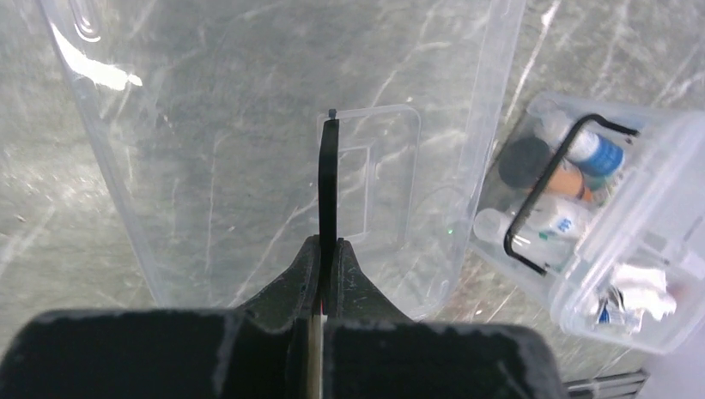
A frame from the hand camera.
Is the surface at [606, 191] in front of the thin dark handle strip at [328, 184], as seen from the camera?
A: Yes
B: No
B
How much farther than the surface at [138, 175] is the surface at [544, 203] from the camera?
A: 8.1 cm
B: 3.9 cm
A
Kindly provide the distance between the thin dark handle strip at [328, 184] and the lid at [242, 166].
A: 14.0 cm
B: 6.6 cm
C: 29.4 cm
A
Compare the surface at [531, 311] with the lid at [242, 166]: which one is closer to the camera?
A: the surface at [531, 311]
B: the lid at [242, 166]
B
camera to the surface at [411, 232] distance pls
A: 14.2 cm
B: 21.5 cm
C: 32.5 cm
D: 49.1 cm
C
